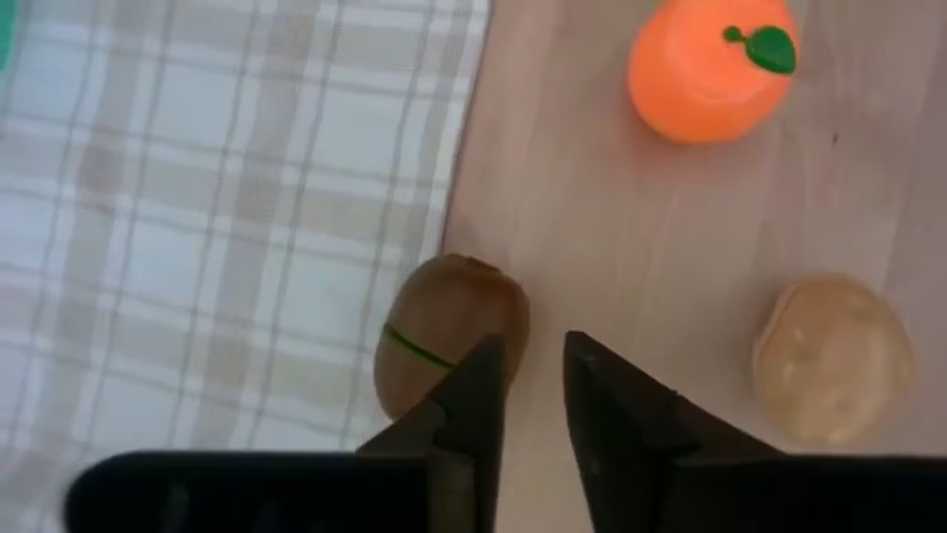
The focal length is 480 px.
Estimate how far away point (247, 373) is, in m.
0.196
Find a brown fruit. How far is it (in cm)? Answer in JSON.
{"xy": [462, 302], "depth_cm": 15.4}
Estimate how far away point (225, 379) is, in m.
0.197
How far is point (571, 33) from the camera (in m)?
0.188
